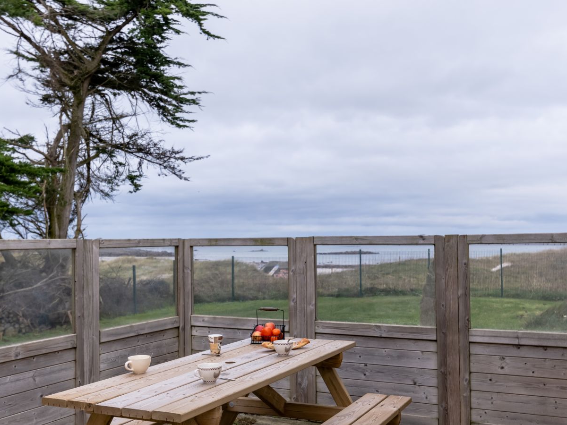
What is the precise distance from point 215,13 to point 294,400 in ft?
38.8

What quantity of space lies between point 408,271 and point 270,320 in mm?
1485

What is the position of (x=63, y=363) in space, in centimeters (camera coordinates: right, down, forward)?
(-182, 126, 450)

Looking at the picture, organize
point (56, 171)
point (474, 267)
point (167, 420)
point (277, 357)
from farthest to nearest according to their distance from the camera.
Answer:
point (56, 171) → point (474, 267) → point (277, 357) → point (167, 420)

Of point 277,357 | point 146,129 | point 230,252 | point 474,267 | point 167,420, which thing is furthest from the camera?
point 146,129

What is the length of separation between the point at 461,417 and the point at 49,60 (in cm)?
1304

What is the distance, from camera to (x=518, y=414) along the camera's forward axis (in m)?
4.37

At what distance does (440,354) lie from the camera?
463 cm

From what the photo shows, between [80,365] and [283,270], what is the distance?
6.62 feet

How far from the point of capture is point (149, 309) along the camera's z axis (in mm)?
5475

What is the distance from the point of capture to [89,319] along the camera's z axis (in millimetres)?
4730

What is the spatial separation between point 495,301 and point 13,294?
384 centimetres

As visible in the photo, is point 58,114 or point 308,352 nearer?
point 308,352

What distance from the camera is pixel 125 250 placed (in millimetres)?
5157

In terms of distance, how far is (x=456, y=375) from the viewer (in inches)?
179

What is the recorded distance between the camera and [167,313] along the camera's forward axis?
18.7ft

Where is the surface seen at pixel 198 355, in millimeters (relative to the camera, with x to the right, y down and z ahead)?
(-609, 1031, 3889)

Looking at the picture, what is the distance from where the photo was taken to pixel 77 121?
13766 mm

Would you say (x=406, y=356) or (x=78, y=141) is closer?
(x=406, y=356)

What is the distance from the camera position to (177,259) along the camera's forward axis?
5.83 m

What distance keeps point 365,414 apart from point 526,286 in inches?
69.6

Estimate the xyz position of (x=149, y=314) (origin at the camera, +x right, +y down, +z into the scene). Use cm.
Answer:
(-135, 103, 546)

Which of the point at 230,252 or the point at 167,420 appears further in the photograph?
the point at 230,252
